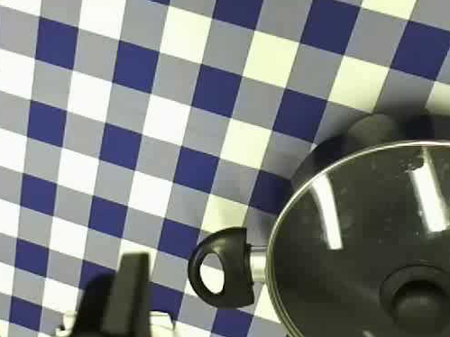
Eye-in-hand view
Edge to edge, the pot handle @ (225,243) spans 0.06 m.
